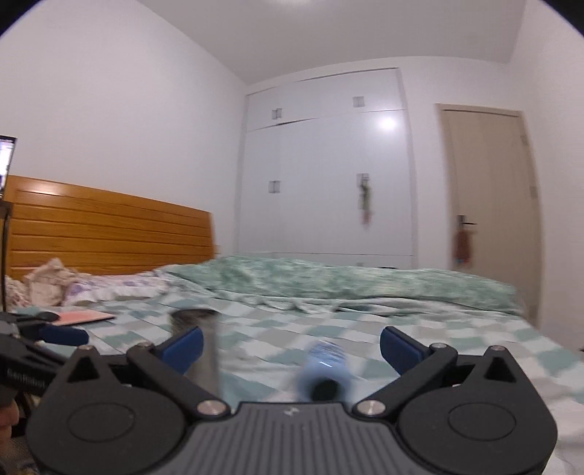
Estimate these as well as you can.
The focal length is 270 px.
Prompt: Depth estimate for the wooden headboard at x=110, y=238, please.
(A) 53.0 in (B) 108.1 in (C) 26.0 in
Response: A

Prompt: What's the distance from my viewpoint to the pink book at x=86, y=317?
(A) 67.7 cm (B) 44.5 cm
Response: A

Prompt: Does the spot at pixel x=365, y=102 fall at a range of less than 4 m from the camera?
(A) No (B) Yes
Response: B

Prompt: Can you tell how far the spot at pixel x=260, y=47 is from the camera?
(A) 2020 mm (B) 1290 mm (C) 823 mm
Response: A

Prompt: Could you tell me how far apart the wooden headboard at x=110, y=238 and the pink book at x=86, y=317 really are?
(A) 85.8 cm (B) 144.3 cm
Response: A

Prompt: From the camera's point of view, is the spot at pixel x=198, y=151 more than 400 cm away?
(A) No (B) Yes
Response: A

